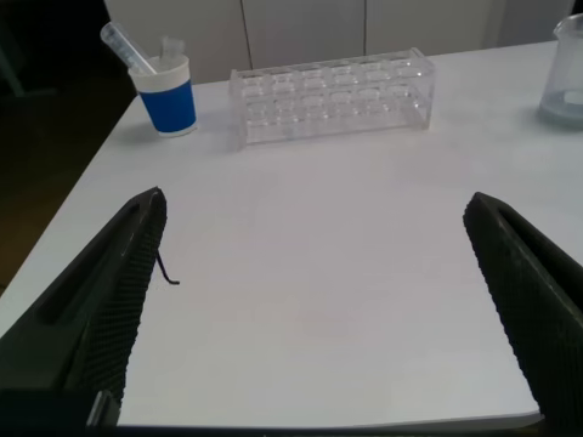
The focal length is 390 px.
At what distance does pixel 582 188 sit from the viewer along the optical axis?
373 mm

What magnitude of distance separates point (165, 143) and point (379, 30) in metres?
1.04

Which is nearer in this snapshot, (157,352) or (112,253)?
(112,253)

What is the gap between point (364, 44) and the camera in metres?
1.35

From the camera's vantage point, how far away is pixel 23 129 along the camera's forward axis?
254.2 centimetres

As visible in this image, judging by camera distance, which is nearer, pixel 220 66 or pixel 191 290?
pixel 191 290

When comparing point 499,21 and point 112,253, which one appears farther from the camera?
point 499,21

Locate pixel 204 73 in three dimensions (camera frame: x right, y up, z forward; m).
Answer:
(-0.297, 0.495, 1.325)

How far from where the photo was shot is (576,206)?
1.165 feet

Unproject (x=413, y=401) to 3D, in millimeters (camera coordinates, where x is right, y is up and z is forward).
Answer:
(75, -112, 242)

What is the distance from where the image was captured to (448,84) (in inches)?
22.46

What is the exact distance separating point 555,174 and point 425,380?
269mm

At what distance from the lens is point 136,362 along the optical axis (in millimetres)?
279

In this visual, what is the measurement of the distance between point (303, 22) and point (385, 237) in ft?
3.79

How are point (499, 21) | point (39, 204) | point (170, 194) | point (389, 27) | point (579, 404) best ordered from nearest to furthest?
1. point (579, 404)
2. point (170, 194)
3. point (499, 21)
4. point (389, 27)
5. point (39, 204)

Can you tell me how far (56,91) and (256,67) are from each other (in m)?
2.39

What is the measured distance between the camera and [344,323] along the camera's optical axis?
28.8 centimetres

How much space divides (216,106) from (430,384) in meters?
0.49

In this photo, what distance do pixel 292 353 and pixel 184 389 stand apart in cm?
7.7

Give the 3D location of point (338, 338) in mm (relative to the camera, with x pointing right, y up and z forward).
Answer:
(33, -85, 279)

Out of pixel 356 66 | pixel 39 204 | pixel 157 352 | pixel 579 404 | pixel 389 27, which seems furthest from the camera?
pixel 39 204

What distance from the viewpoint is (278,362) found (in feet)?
0.88

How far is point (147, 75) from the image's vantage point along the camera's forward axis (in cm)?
47.8
